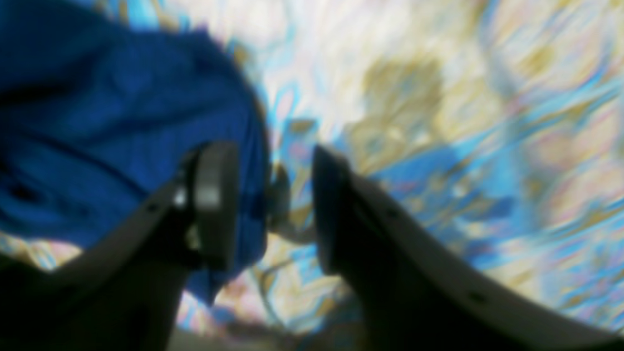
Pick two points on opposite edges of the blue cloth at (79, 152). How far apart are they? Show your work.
Actual size ≈ 14.5 cm
Opposite edges: (56, 239), (114, 25)
Size in pixels = √((114 − 56)² + (239 − 25)²) = 222 px
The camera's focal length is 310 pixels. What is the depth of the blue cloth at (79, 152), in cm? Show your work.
Distance = focal length × actual size / size in pixels = 310 × 14.5 / 222 = 20.2 cm
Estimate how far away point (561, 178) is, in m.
0.195
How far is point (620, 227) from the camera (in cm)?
20.0
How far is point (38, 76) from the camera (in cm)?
18.6
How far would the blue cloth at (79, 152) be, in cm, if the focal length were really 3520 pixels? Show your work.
Distance = focal length × actual size / size in pixels = 3520 × 14.5 / 222 = 229.9 cm
